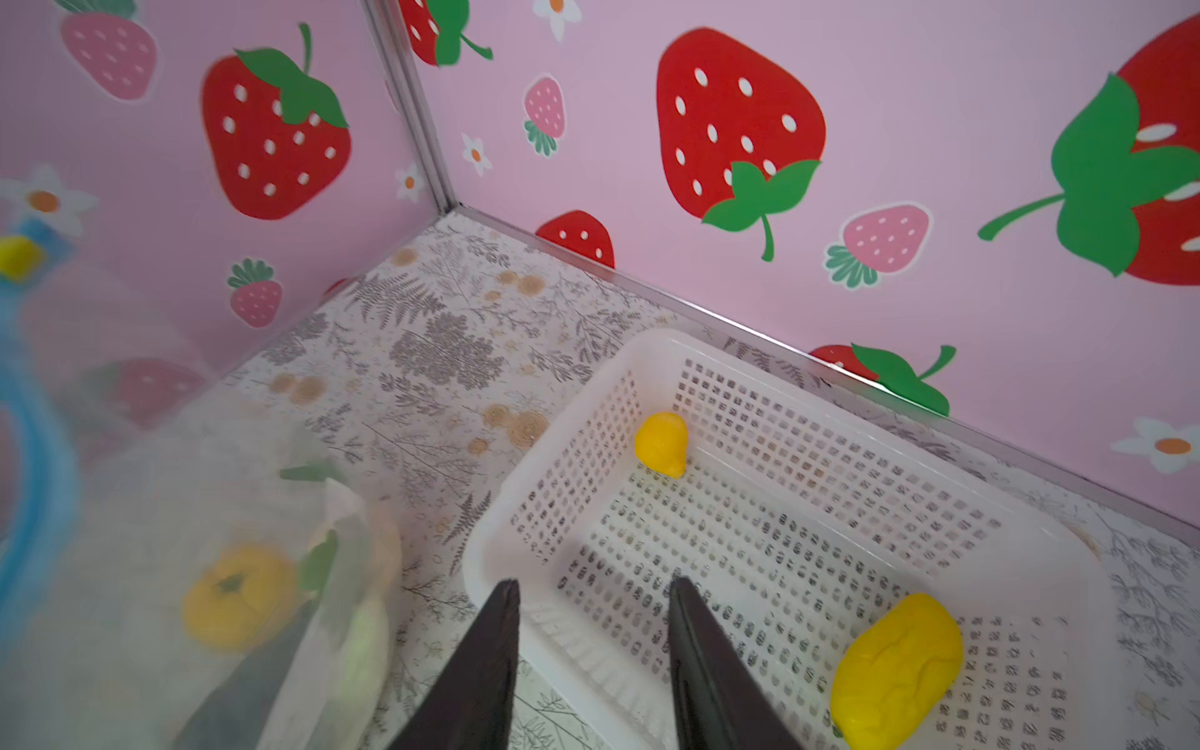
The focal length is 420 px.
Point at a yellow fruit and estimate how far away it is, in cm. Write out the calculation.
Location: (660, 444)
Endpoints: (658, 471), (664, 412)
Apparent size = √((664 - 658)² + (471 - 412)²) = 59 px
True size ≈ 5.4 cm
Distance = focal length × true size / apparent size = 420 × 5.4 / 59 = 38.4 cm
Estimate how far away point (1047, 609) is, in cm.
27.9
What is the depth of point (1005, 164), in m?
0.32
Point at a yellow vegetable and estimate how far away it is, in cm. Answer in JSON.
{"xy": [897, 670], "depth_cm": 28.2}
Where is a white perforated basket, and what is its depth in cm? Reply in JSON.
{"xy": [810, 522], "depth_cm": 39.0}
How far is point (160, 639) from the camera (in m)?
0.36
